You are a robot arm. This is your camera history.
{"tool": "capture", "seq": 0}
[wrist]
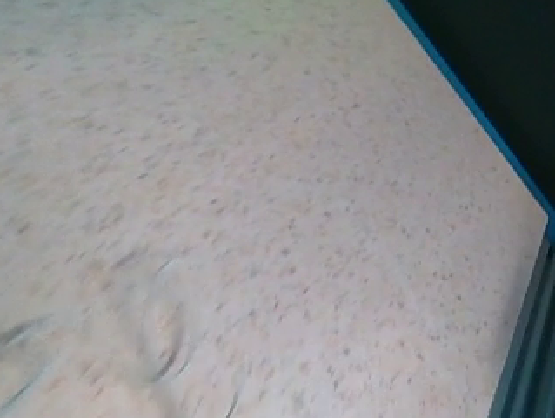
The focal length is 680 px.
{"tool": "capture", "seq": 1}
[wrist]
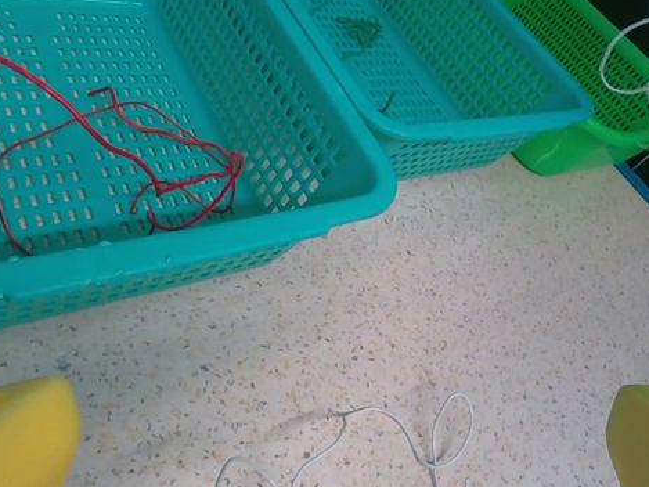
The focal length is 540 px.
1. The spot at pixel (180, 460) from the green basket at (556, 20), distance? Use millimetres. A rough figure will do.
Somewhere around 717 millimetres.
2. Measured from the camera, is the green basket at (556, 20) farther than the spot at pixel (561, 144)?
yep
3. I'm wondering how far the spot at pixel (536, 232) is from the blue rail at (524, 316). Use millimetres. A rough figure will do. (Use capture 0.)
It's about 117 millimetres.
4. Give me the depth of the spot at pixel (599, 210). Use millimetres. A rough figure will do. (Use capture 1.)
Maybe 580 millimetres.
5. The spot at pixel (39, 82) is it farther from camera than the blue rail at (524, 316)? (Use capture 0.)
nope
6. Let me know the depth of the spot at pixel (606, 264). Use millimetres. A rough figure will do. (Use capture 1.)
Approximately 525 millimetres.
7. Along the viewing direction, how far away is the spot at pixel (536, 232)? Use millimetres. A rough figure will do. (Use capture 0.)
575 millimetres, roughly.
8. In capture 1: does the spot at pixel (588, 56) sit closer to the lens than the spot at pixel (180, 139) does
nope
